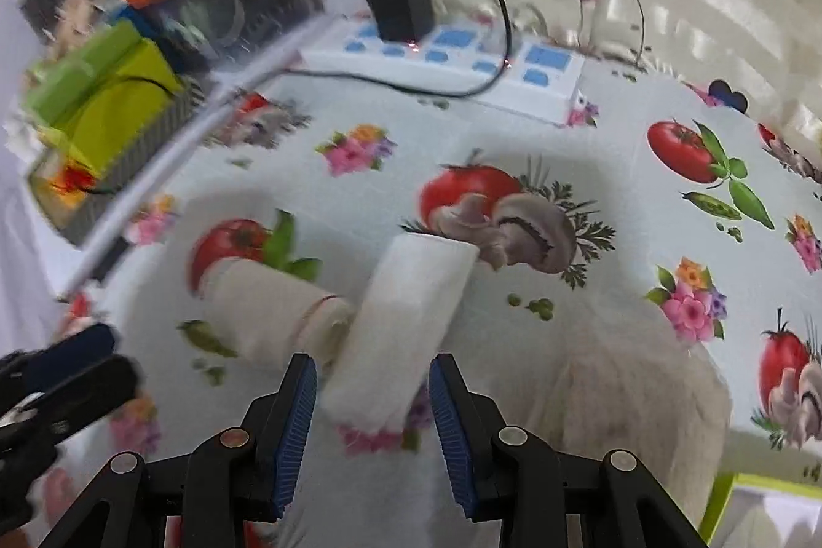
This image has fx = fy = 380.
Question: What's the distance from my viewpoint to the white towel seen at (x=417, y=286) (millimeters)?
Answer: about 180 mm

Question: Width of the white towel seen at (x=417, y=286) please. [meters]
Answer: about 0.041 m

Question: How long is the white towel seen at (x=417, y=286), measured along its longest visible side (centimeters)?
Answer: about 10.1 cm

